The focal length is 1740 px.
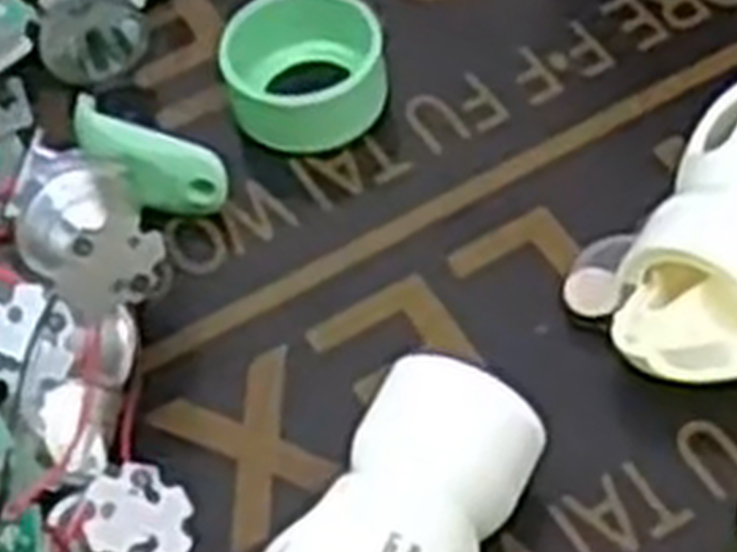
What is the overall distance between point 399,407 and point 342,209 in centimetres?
7.2

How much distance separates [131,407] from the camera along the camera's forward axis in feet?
1.067

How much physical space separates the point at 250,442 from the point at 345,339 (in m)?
0.028

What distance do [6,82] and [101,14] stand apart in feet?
0.097

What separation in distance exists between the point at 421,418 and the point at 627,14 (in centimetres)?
12.7

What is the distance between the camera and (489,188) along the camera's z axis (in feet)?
1.157

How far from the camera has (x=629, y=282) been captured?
32.4 cm

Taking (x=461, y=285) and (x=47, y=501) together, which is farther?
(x=461, y=285)

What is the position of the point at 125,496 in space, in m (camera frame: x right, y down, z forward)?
(-0.040, 0.037, 0.293)

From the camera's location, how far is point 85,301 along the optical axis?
1.010ft

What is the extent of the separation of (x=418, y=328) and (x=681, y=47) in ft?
0.291

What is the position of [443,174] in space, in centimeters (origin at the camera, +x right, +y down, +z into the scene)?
(1.5, -2.1, 35.7)

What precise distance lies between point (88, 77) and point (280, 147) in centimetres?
4.6

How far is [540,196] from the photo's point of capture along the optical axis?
0.350m

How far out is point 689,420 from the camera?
0.314m

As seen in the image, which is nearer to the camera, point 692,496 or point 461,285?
point 692,496

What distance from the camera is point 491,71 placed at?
371mm

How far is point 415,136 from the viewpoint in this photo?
0.363 metres

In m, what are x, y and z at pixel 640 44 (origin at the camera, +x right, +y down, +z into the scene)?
(0.058, -0.049, 0.370)

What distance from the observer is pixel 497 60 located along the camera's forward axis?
373mm
